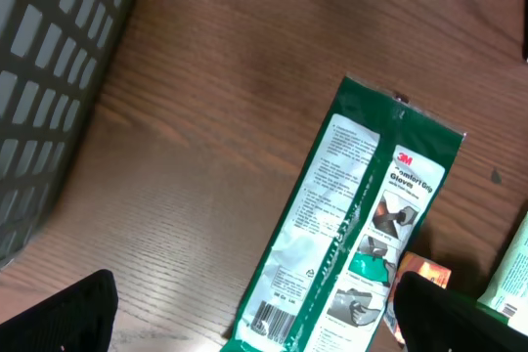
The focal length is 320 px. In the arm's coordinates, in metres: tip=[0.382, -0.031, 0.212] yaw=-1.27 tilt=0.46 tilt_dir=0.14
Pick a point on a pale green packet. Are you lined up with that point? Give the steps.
Pale green packet: at (523, 293)
Spot straight below the gripper: (234, 209)
Error right in the picture ≈ 0.285 m
Error up in the picture ≈ -0.079 m
Picture right, in the arm's axes = (cos(yaw), sin(yaw)) = (cos(-1.27), sin(-1.27)) = (0.296, -0.955)
Picture up, in the arm's axes = (-sin(yaw), cos(yaw)) = (0.955, 0.296)
Move = error right · picture right + error up · picture up = 0.285 · (0.296, -0.955) + (-0.079) · (0.955, 0.296) = (0.009, -0.296) m
Target = tip + move = (0.382, -0.031) + (0.009, -0.296) = (0.391, -0.327) m
Length of the move = √(0.009² + (-0.296)²) = 0.296 m
Lined up (within 0.02 m)? 0.296 ≥ 0.02, so no
